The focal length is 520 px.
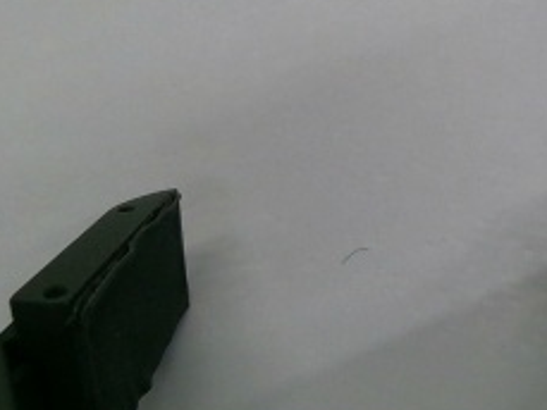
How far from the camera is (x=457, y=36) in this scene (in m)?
0.13

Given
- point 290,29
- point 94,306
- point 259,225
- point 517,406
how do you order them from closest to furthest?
1. point 94,306
2. point 517,406
3. point 259,225
4. point 290,29

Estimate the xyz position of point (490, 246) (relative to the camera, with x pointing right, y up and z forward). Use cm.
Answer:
(4.5, -0.9, 10.4)

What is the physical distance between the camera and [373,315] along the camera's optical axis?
0.10 meters

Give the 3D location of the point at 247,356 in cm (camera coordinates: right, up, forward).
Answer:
(-0.5, -2.9, 10.1)

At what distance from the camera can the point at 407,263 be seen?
105 mm

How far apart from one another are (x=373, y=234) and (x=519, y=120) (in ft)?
0.15

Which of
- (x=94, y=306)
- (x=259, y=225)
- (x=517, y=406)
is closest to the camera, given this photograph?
(x=94, y=306)

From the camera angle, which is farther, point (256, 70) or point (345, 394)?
point (256, 70)

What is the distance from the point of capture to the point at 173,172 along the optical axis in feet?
0.40

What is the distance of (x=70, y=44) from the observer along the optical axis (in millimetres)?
141

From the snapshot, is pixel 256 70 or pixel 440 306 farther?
pixel 256 70

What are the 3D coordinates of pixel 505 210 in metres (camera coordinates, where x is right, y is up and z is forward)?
(0.050, -0.001, 0.107)

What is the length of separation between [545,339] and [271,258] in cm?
5.7

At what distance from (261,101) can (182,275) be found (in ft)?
0.16

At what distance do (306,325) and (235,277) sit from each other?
1.8cm

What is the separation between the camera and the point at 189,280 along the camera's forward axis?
0.11 metres

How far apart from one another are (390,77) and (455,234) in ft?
0.14

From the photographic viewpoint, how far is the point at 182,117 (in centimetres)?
12.7

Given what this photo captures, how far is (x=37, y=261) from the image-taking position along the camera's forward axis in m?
0.12

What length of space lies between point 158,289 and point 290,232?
1.39 inches

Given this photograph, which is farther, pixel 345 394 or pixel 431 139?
pixel 431 139

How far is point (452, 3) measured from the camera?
13.4 cm
